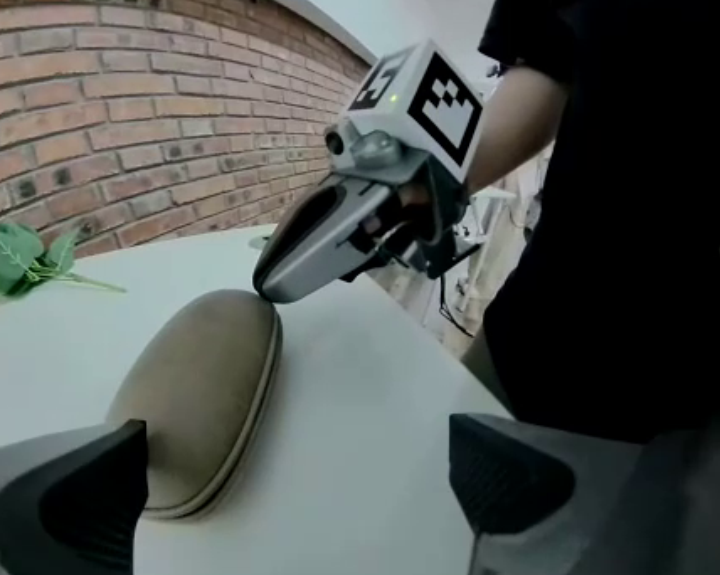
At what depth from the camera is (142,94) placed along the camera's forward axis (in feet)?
1.22

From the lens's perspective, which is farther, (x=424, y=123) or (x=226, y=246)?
(x=226, y=246)

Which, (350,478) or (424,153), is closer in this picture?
(350,478)

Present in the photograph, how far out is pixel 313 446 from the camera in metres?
0.13

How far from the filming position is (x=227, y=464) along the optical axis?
3.34 inches

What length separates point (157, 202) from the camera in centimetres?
50.0

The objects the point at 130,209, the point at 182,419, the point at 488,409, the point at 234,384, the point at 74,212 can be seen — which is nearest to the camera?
the point at 182,419

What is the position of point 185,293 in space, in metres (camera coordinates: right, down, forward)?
(-0.196, 0.005, 0.245)

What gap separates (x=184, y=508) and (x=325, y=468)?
0.08 metres

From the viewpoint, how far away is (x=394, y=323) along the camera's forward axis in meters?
0.25

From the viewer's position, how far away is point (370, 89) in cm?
15.6

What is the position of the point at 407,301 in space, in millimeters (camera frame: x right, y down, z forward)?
(314, 92, 1682)

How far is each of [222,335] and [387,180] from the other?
13.2 centimetres

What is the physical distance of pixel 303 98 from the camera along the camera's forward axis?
958 millimetres

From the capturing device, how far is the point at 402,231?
186 millimetres

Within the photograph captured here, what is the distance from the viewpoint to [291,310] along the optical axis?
0.24 meters

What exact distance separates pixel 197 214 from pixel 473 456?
0.80m

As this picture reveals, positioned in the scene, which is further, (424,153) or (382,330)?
(382,330)

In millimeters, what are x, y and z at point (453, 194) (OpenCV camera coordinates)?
(61, -59, 160)

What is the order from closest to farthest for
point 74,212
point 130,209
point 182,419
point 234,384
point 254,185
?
point 182,419 < point 234,384 < point 74,212 < point 130,209 < point 254,185

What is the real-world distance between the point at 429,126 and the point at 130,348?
0.28 m

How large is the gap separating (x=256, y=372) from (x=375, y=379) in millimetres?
94

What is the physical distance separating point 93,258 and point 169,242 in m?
0.14
